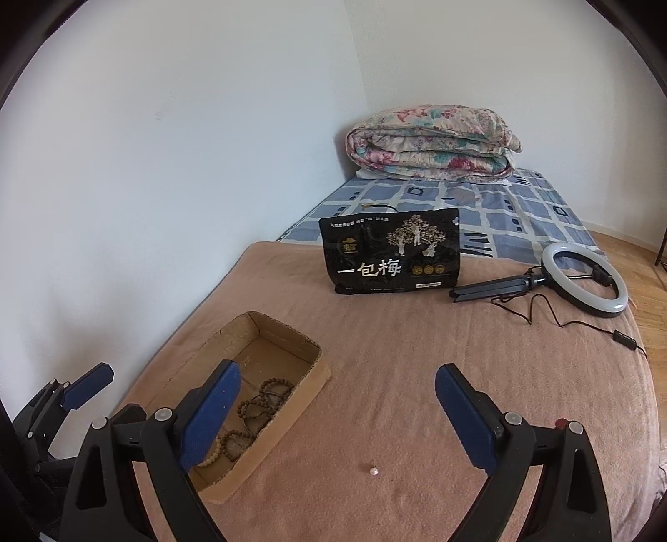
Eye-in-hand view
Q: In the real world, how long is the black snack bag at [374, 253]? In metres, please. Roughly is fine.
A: 0.23 metres.
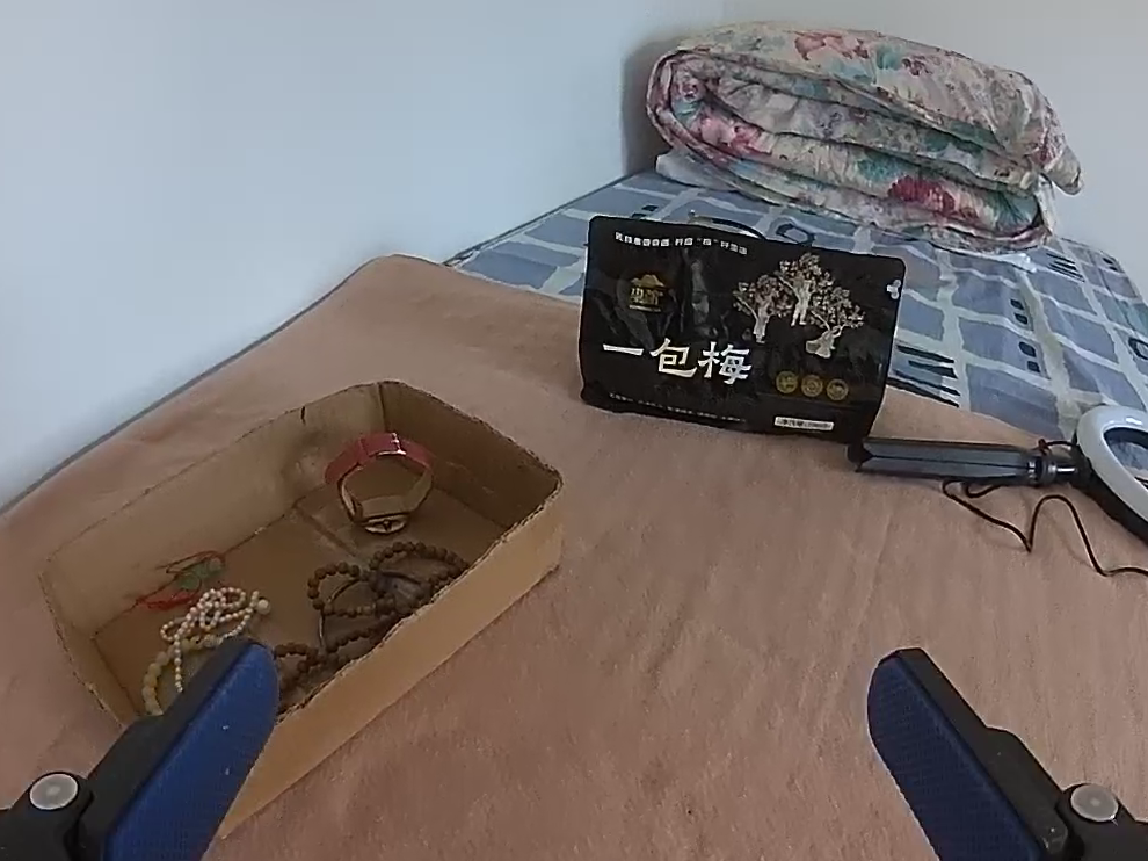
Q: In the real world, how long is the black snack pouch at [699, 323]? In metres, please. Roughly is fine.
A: 0.23 metres.
